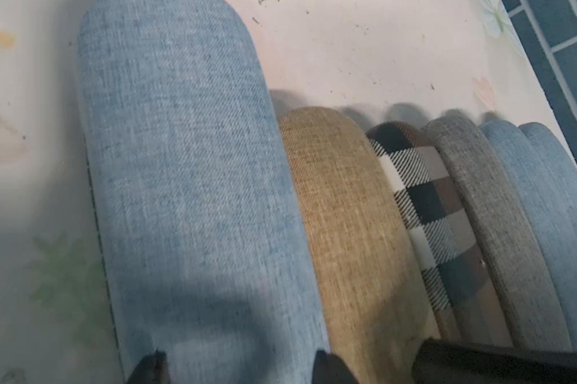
[request] Along the approach direction, how far is the grey case located at [475, 191] past the fingertips?
[reply] 10.5 cm.
[request] Can you see if the grey case located at [475, 191] is left of the fingertips? Write 1 for yes and 0 for no.
[reply] 0
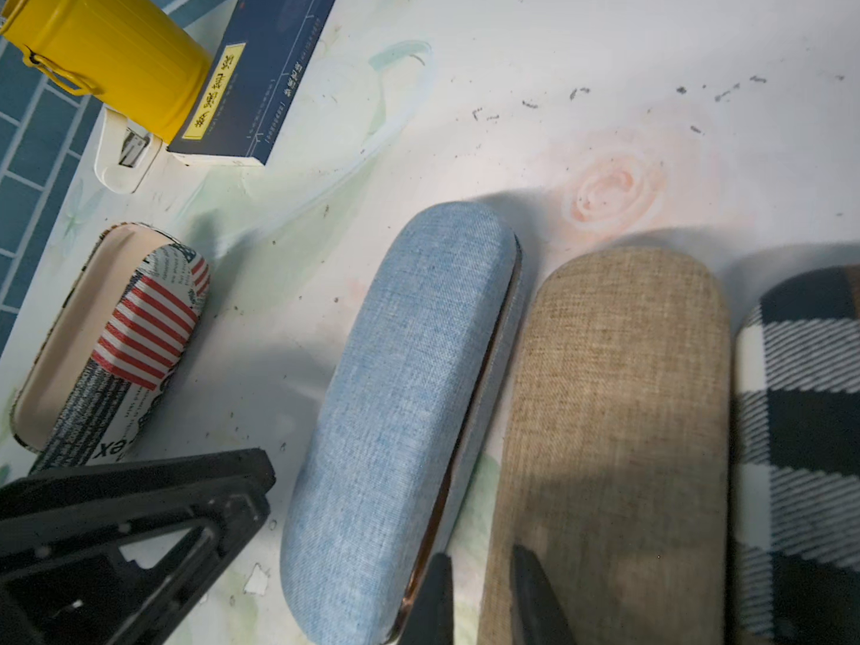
[request] Along the approach direction, how far is the newspaper-print case located at [112, 342] past the fingertips?
[reply] 13.1 cm.
[request] Can you see if the tan case located at [613, 404] is left of the fingertips? Write 1 for yes and 0 for no.
[reply] 0
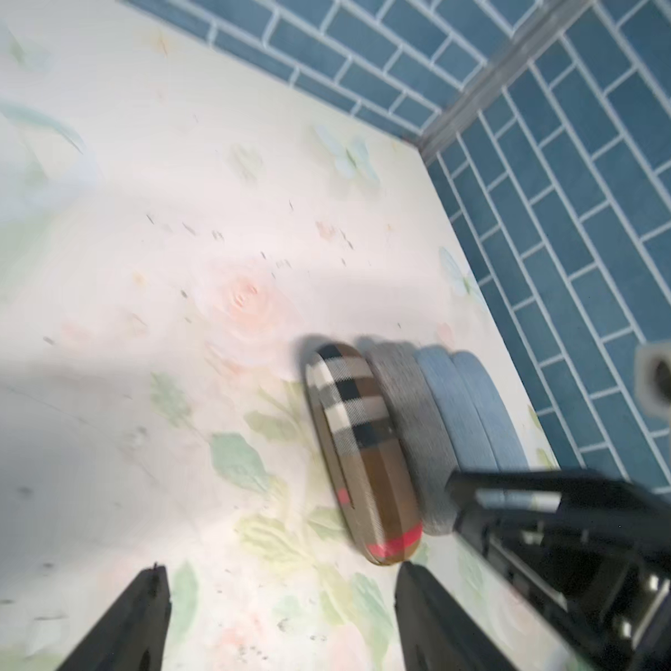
[request] Along the approach direction, how far is the blue case located at [464, 406] past the fingertips?
[reply] 24.1 cm.
[request] Can you see if the grey case located at [407, 418] is left of the fingertips? Write 1 for yes and 0 for no.
[reply] 0
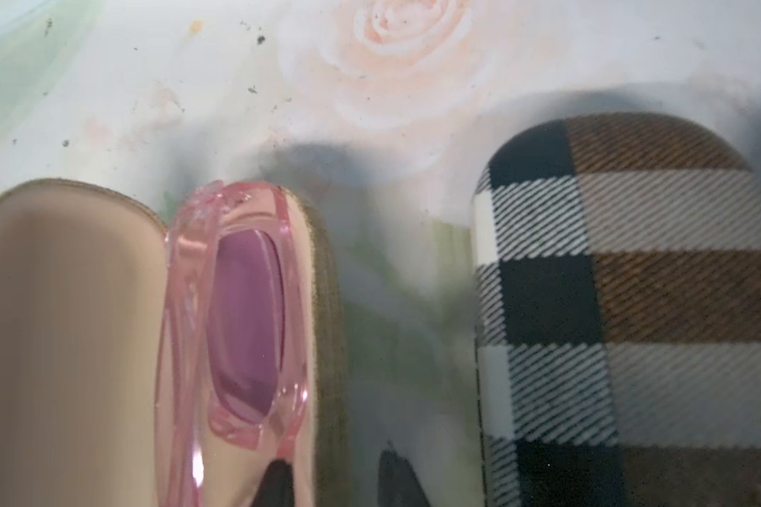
[request] Along the approach direction, how far is the plaid case located at [641, 353] past the fingertips?
[reply] 0.8 cm.
[request] Can you see if the plaid case located at [641, 353] is left of the fingertips? Write 1 for yes and 0 for no.
[reply] 0
